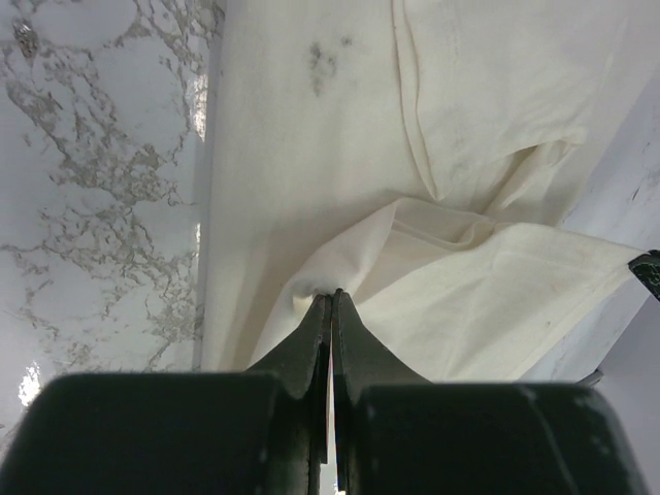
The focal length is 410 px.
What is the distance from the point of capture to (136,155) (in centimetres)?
12.4

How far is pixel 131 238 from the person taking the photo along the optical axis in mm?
137

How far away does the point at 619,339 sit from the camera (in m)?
0.71

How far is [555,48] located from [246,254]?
0.559 feet

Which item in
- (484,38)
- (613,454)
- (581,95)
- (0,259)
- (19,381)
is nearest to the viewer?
(613,454)

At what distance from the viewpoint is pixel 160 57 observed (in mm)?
113

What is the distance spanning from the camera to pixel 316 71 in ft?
0.45

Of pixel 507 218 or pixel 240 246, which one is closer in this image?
pixel 240 246

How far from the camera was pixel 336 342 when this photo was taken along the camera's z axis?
0.10m

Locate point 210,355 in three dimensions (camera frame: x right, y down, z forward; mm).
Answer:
(-57, 48, 184)

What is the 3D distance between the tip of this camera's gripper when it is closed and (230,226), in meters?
0.05

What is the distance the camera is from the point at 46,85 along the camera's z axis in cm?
10.3

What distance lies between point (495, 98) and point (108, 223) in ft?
0.54

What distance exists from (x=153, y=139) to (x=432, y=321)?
18.0 centimetres

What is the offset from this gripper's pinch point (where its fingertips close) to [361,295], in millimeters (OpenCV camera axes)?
(14, 3, 37)

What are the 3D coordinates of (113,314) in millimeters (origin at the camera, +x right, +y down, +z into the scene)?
(-82, 24, 149)

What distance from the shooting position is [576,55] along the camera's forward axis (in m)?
0.20

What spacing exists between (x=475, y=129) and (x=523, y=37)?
4.3cm

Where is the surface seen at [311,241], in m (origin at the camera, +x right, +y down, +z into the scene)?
(-0.010, -0.003, 0.175)

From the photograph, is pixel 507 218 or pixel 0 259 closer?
pixel 0 259

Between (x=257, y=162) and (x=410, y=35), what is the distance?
7.3 cm

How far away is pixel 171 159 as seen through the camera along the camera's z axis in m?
0.13

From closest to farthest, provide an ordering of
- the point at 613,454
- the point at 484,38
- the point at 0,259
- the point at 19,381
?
1. the point at 613,454
2. the point at 0,259
3. the point at 19,381
4. the point at 484,38

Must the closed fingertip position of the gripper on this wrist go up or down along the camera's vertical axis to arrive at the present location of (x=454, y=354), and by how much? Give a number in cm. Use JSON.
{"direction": "down", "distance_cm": 5.0}

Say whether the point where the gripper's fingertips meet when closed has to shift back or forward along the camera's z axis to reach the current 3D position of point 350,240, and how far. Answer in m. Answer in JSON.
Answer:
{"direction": "forward", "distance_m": 0.023}

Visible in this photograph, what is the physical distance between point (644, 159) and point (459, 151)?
23.8 centimetres

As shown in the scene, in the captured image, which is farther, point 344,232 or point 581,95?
point 581,95
